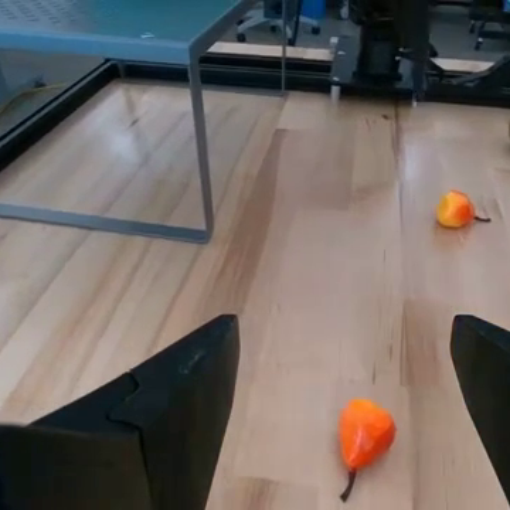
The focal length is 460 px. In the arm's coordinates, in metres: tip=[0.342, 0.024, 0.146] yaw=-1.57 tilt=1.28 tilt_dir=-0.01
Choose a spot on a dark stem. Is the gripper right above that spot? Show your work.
Dark stem: pixel (352, 473)
Going straight down, the gripper lands: below the picture
Offset right in the picture ~ 0.018 m
Offset up in the picture ~ 0.046 m
Picture right, in the arm's axes = (cos(yaw), sin(yaw)) = (cos(-1.57), sin(-1.57)) = (0.001, -1.000)
Picture up, in the arm's axes = (-sin(yaw), cos(yaw)) = (1.000, 0.001)
Move = offset right * picture right + offset up * picture up = 0.018 * (0.001, -1.000) + 0.046 * (1.000, 0.001) = (0.046, -0.018) m
Target = tip + move = (0.342, 0.024) + (0.046, -0.018) = (0.388, 0.006) m
Distance to move = sqrt(0.046**2 + (-0.018)**2) = 0.049 m
Lined up (within 0.02 m)? 0.049 >= 0.02, so no
